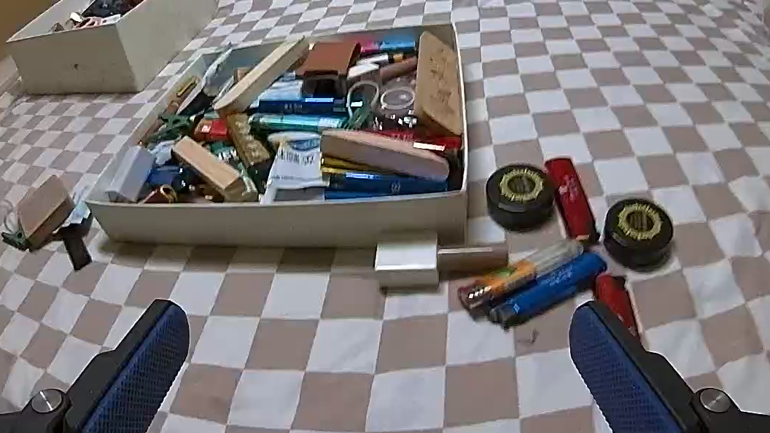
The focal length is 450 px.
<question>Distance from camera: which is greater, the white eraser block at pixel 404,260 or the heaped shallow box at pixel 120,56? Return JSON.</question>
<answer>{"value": "heaped shallow box"}</answer>
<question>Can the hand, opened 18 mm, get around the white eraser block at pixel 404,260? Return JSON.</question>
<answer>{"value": false}</answer>
